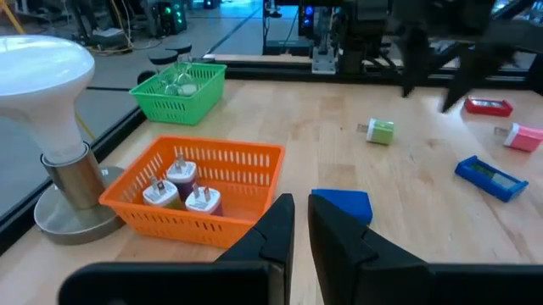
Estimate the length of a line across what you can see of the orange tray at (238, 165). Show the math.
True size ~ 11.3 cm
Edge pixels: (181, 240), (198, 138)
Size in the image = sqrt((198 - 181)**2 + (240 - 138)**2) = 103 px
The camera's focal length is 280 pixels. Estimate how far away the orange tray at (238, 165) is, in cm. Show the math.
Distance from the camera = focal length * true size / size in the image = 280 * 11.3 / 103 = 30.7 cm
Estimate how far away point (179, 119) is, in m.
0.443
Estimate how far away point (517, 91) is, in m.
0.536
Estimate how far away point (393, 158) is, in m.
0.369
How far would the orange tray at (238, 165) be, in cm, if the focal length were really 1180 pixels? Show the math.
Distance from the camera = focal length * true size / size in the image = 1180 * 11.3 / 103 = 129.5 cm
